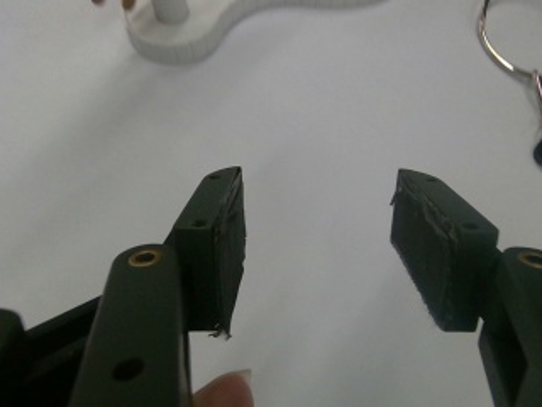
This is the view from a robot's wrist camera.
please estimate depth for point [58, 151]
The camera is 203 millimetres from point [58, 151].
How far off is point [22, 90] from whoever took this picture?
Close to 217 millimetres.
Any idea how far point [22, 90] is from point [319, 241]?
It comes to 188 millimetres.
